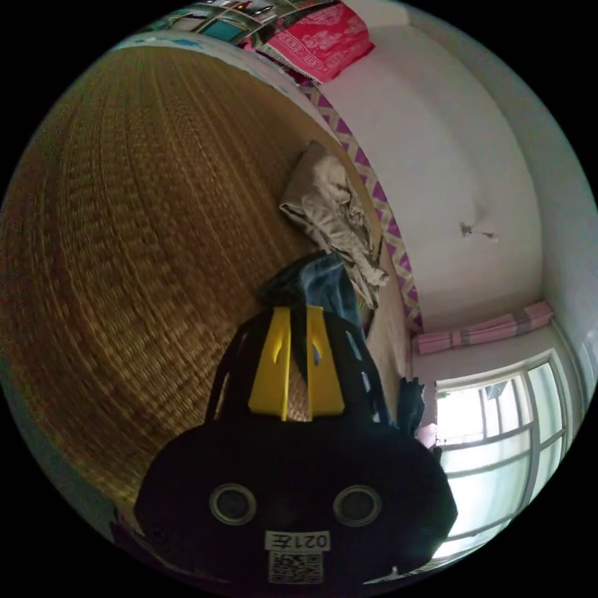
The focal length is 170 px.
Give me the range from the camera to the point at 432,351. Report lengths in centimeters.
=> Around 199.8 cm.
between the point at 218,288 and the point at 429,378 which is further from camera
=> The point at 429,378 is more distant.
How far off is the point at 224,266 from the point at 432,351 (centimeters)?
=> Straight line: 270.7 cm.
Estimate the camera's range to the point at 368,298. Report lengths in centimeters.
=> I'd say 53.9 cm.
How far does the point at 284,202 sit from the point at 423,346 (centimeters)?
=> Looks like 258.4 cm.
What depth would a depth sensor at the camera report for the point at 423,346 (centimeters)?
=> The point at 423,346 sits about 206.3 cm away.
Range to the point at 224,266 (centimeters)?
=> 18.1 cm.
